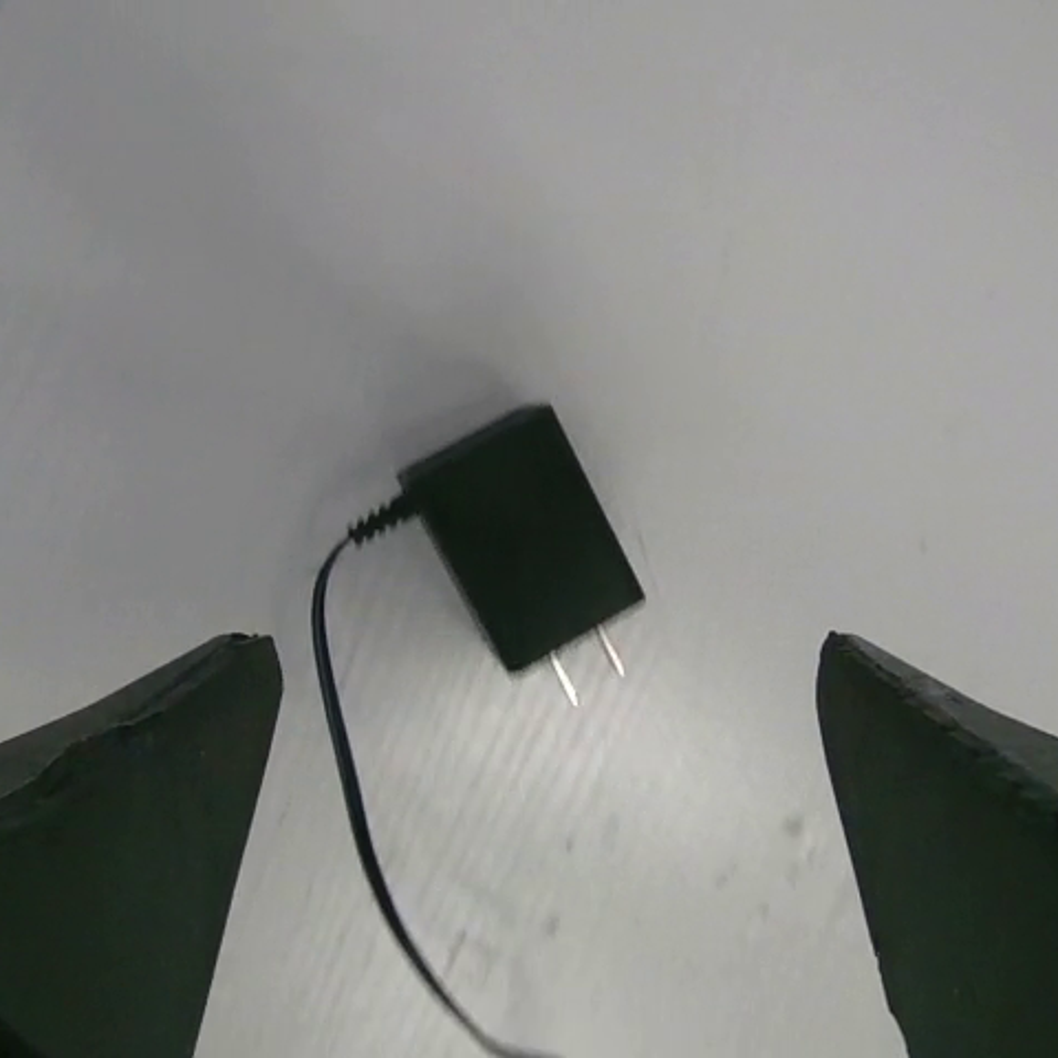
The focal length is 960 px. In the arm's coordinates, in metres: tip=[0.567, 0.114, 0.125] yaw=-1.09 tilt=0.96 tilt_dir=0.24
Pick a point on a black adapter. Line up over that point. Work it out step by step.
Black adapter: at (503, 501)
Where the gripper would land: (431, 630)
Error right in the image: about 0.010 m
Error up in the image: about 0.030 m
Image right, in the arm's axes = (cos(yaw), sin(yaw)) = (cos(-1.09), sin(-1.09)) = (0.462, -0.887)
Image up, in the arm's axes = (-sin(yaw), cos(yaw)) = (0.887, 0.462)
Move = error right * image right + error up * image up = 0.010 * (0.462, -0.887) + 0.030 * (0.887, 0.462) = (0.031, 0.005) m
Goal = tip + move = (0.567, 0.114) + (0.031, 0.005) = (0.598, 0.119) m
Length of the move = sqrt(0.031^2 + 0.005^2) = 0.031 m
Lined up before moving (within 0.02 m)? 0.031 >= 0.02, so no
